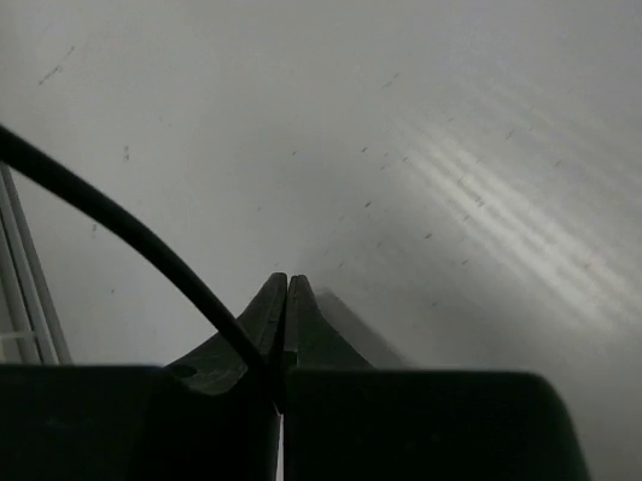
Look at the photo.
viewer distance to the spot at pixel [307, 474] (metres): 0.030
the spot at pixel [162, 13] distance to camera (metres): 0.242
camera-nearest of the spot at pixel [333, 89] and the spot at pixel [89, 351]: spot at pixel [333, 89]
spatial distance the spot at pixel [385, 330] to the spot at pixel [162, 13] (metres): 0.206
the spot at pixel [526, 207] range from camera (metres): 0.124
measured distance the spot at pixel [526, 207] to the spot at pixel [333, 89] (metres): 0.080
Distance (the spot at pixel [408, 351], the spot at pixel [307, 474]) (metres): 0.107
